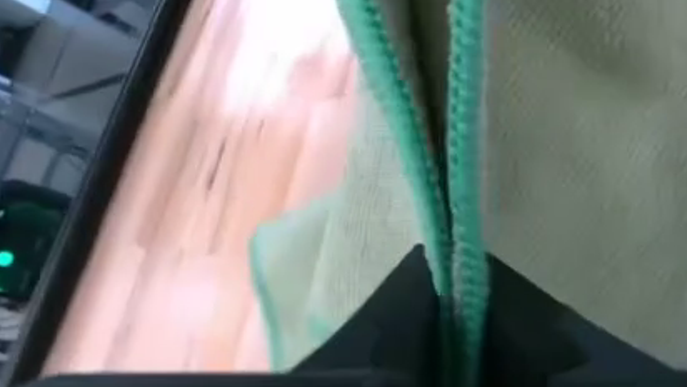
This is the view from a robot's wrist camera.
more distant of pixel <139, 22> / pixel <119, 274>:
Pixel <139, 22>.
more distant of pixel <382, 287> / pixel <629, 122>:
Pixel <629, 122>.
more distant of pixel <159, 145> / pixel <264, 29>:
Pixel <159, 145>.
pixel <119, 274> distance from pixel <139, 22>:
340.8cm.
camera depth of pixel <209, 165>:
34.0cm.
